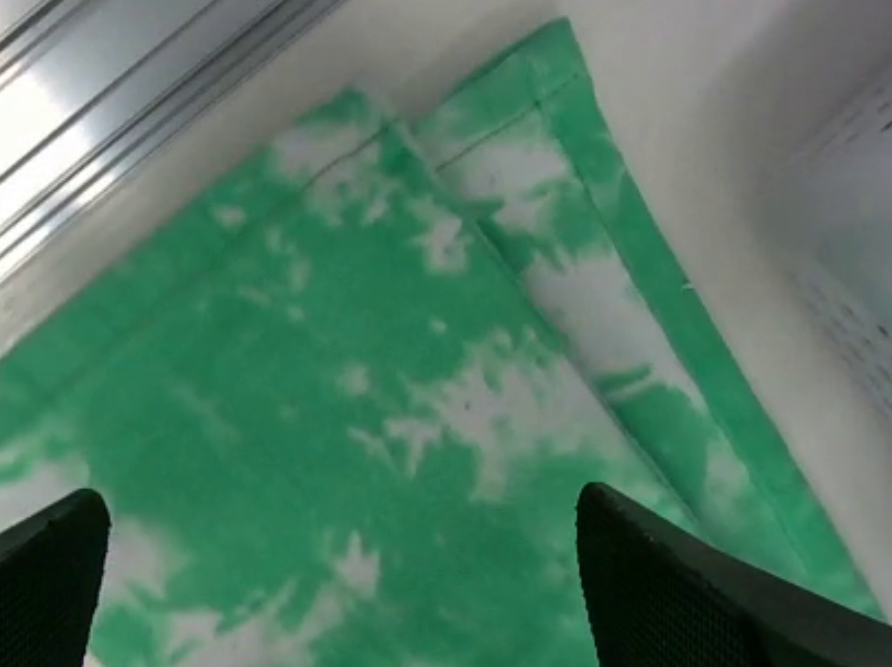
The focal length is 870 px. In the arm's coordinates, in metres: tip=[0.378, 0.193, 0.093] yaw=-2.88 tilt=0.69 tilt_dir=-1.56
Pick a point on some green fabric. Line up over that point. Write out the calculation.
Green fabric: at (333, 428)
Going straight down, the gripper lands at: (283, 420)
Error right in the image ~ 0.013 m
Error up in the image ~ -0.003 m
Image right, in the arm's axes = (cos(yaw), sin(yaw)) = (cos(-2.88), sin(-2.88)) = (-0.966, -0.259)
Image up, in the arm's axes = (-sin(yaw), cos(yaw)) = (0.259, -0.966)
Move = error right * image right + error up * image up = 0.013 * (-0.966, -0.259) + (-0.003) * (0.259, -0.966) = (-0.013, 0.000) m
Goal = tip + move = (0.378, 0.193) + (-0.013, 0.000) = (0.365, 0.193) m
Length of the move = sqrt((-0.013)**2 + 0.000**2) = 0.013 m
Lined up to begin with (within 0.02 m)? 0.013 < 0.02, so yes
